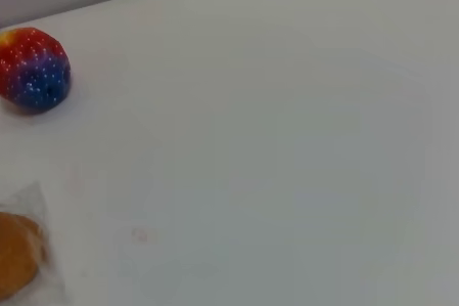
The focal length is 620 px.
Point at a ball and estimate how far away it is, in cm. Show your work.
Position in the image: (27, 63)
Edge pixels: (12, 101), (46, 33)
Apparent size = sqrt((46 - 12)**2 + (101 - 33)**2) = 76 px
Physical size ~ 6.7 cm
Depth = focal length * physical size / apparent size = 620 * 6.7 / 76 = 54.7 cm
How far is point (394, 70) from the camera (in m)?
0.579
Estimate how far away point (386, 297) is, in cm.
43.2
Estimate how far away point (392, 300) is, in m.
0.429
